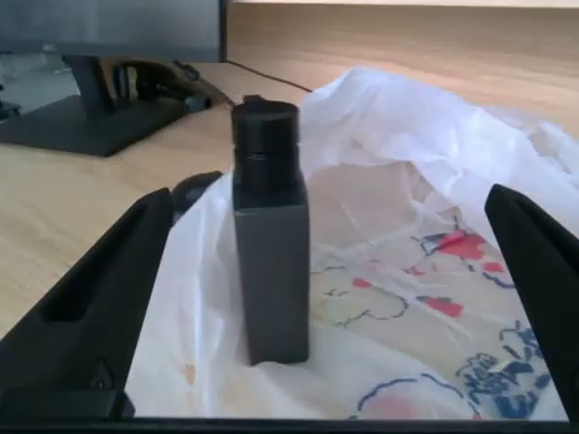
The photo places point [521, 35] at a depth of 0.423 m.
The photo places point [254, 139] at a depth of 0.178 m.
The photo places point [228, 354] at a depth of 0.218 m.
The photo places point [504, 87] at a depth of 0.456 m.
The photo places point [83, 271] at a depth of 0.087 m.
The photo places point [412, 24] at a depth of 0.475 m.
